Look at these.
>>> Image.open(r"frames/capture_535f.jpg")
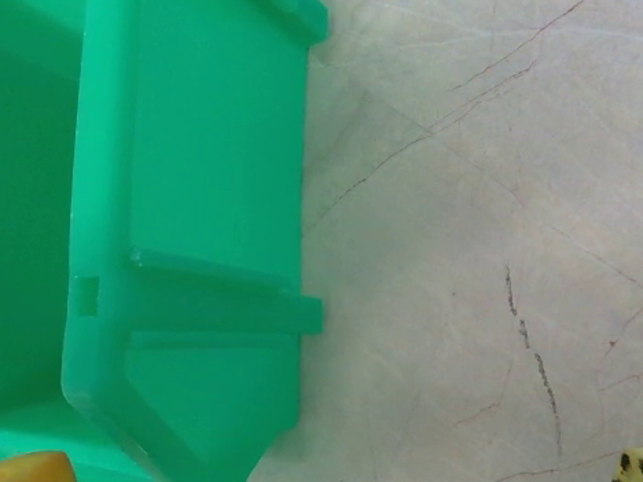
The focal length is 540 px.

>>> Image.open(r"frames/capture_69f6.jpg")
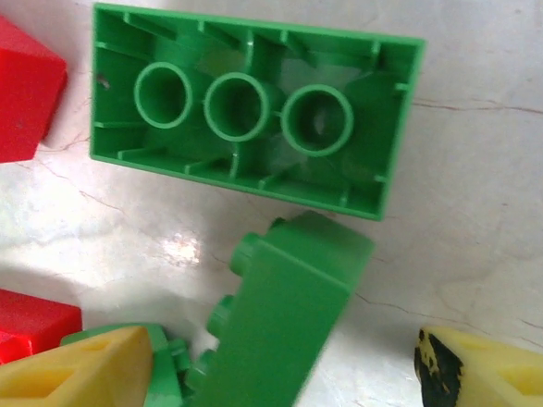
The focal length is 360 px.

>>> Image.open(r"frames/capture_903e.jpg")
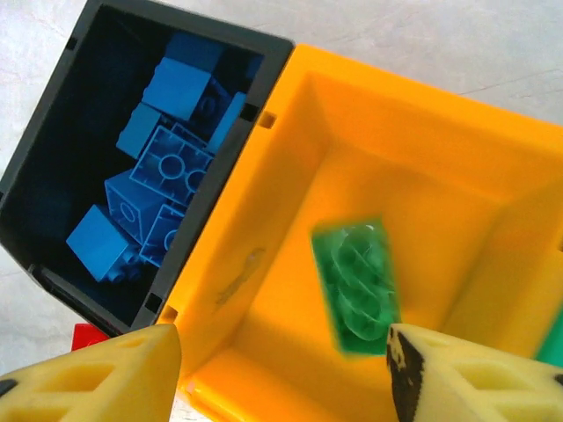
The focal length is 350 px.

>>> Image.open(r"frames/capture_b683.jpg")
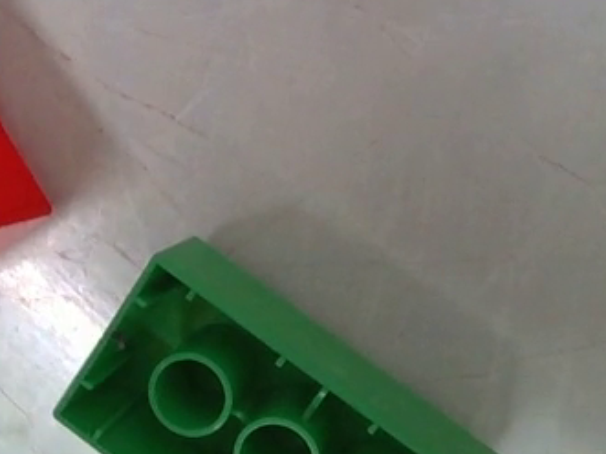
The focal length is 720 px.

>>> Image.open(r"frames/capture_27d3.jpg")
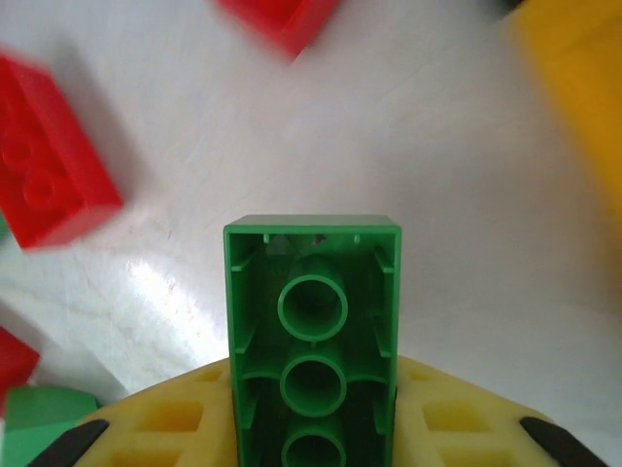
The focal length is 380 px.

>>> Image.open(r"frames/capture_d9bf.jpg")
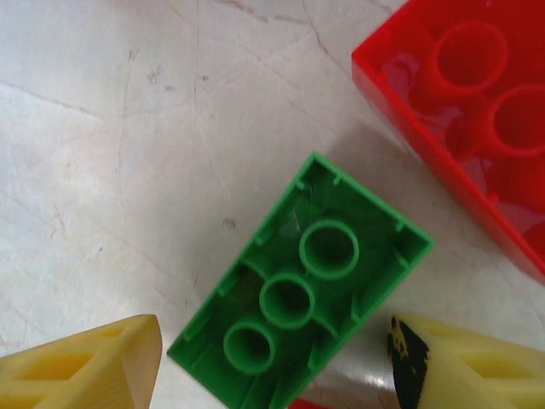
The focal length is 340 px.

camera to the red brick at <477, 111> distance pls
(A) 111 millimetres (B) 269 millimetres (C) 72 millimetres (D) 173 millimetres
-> C
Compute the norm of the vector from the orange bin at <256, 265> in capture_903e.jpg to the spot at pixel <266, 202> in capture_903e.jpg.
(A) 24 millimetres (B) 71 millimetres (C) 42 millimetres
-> C
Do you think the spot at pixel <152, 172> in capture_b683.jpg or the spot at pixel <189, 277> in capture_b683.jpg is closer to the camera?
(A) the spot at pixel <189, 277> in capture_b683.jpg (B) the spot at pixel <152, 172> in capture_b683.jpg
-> A
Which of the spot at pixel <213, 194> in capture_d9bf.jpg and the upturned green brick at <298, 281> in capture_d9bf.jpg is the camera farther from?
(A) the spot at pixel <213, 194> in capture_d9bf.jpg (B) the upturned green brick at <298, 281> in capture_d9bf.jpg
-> A
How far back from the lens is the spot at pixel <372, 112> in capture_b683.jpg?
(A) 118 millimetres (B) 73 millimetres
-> A
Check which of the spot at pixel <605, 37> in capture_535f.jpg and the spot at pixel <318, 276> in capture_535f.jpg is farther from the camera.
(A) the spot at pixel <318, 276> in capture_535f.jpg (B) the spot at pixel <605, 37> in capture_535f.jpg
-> A
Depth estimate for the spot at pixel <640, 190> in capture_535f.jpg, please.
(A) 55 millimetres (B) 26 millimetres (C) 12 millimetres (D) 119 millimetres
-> D
